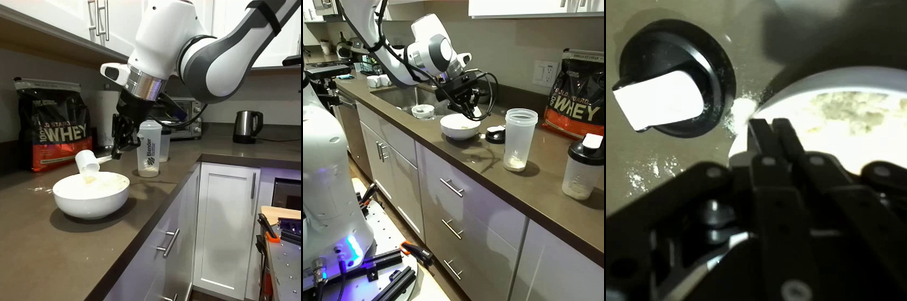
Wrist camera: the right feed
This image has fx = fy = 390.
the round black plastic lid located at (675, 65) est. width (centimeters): 9.2
